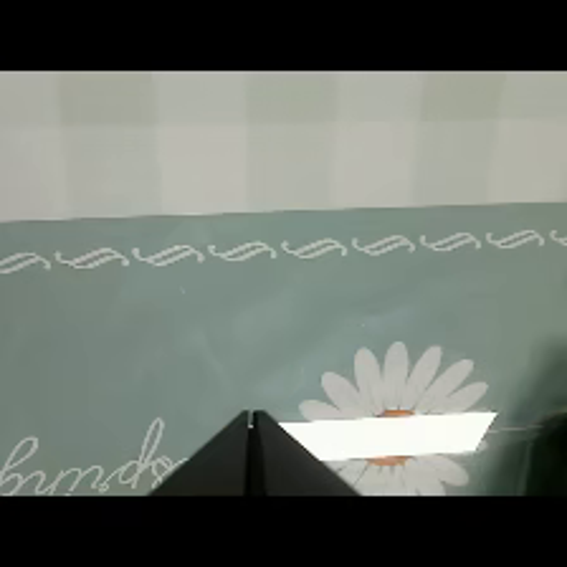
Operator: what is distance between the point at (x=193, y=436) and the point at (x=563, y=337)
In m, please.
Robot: 0.217 m
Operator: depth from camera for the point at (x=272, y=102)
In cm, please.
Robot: 26.3 cm
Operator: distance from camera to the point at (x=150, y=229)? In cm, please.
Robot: 27.5 cm
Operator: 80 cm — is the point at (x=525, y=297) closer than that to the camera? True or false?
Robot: true
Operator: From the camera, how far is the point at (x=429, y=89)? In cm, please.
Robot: 27.2 cm
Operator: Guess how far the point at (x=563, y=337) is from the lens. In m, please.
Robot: 0.333 m
